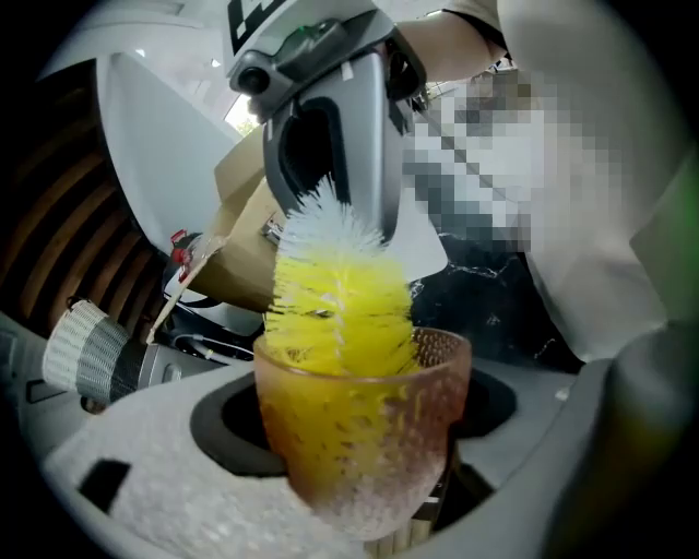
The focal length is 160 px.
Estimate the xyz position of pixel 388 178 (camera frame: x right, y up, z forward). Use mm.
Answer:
(15, 43, 65)

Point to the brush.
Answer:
(340,298)

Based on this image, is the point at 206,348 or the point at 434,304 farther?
the point at 206,348

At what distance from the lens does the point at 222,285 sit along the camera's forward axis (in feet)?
1.65

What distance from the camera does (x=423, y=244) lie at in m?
0.27

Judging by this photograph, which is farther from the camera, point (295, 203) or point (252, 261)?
point (252, 261)

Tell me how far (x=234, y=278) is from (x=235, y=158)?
0.74 meters

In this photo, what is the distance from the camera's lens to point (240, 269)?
42.6 centimetres

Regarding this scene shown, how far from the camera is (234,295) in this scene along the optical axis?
1.939 ft

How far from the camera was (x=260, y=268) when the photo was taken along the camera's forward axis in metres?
0.45

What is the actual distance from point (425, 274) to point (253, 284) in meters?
0.50

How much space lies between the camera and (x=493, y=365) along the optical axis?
0.06 metres

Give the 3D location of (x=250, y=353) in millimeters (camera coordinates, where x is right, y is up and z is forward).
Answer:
(-402, -299, 545)

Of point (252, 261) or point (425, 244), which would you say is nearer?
point (425, 244)

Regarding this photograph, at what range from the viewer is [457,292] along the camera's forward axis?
0.20 metres

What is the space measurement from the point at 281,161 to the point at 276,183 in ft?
0.05

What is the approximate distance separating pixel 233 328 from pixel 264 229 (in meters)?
1.25

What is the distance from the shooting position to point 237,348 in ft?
1.70

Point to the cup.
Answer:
(365, 436)
